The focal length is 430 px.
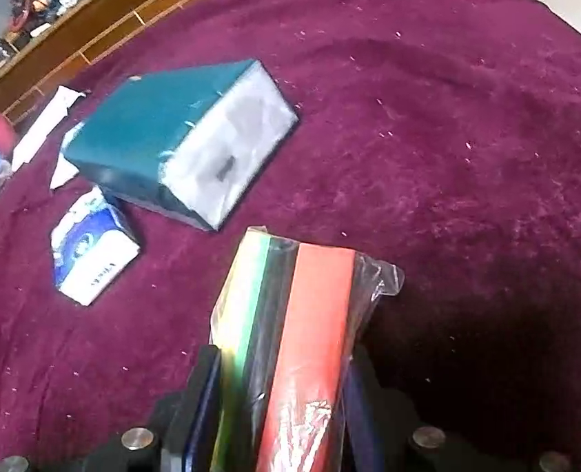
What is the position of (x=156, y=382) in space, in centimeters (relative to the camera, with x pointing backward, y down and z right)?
(-18.0, 6.7, -6.2)

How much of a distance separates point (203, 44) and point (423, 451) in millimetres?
437

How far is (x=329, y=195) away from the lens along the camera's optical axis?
20.2 centimetres

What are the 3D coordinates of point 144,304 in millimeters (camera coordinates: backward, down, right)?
(-214, 36, -78)

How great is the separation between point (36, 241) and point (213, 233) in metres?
0.210

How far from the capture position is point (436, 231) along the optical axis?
16.4 centimetres

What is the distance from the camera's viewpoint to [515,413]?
110 mm

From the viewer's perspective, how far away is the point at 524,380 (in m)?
0.115

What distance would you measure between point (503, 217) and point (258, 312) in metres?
0.102

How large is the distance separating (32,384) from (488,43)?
0.350 metres

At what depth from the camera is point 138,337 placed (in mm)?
202

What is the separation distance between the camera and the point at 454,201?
168 millimetres

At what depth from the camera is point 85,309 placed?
23.6cm

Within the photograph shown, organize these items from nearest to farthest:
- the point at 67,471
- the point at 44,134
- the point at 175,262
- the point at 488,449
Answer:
the point at 67,471, the point at 488,449, the point at 175,262, the point at 44,134

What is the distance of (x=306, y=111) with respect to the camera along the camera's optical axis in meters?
0.254

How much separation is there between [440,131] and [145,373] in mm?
183

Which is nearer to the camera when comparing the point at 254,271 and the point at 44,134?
the point at 254,271

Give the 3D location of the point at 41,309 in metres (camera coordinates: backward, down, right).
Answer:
(-0.260, 0.051, -0.176)

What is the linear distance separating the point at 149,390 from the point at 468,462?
151mm

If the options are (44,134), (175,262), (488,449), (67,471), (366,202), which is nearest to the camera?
(67,471)

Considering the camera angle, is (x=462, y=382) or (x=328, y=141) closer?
(x=462, y=382)

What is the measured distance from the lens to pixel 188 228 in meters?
0.234

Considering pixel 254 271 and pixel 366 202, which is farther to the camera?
pixel 366 202
